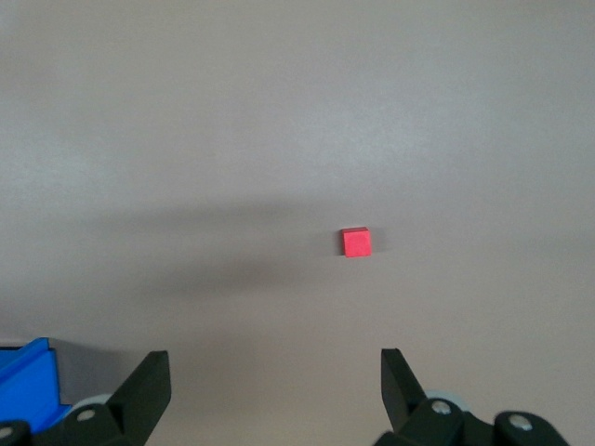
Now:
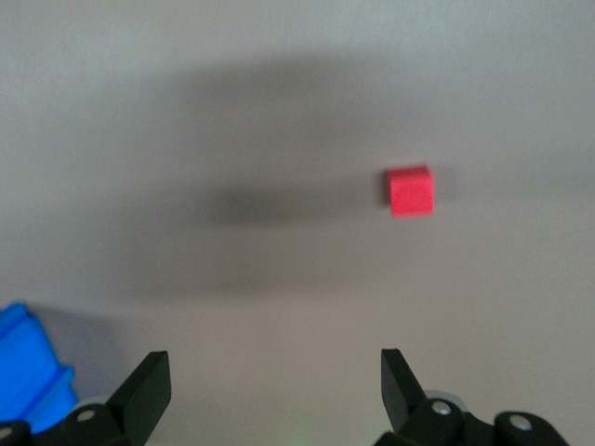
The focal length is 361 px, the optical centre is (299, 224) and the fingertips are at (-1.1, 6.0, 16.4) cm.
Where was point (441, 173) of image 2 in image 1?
[374, 230]
